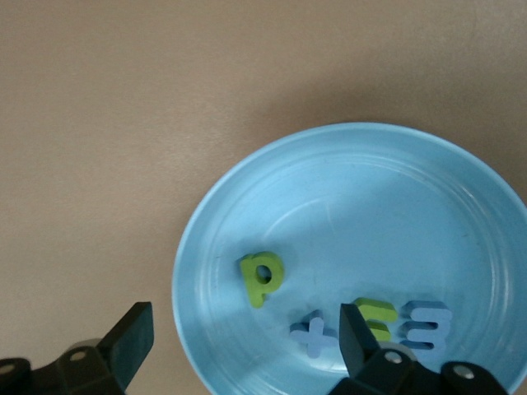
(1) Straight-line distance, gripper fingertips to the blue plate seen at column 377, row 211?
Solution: 9.4 centimeters
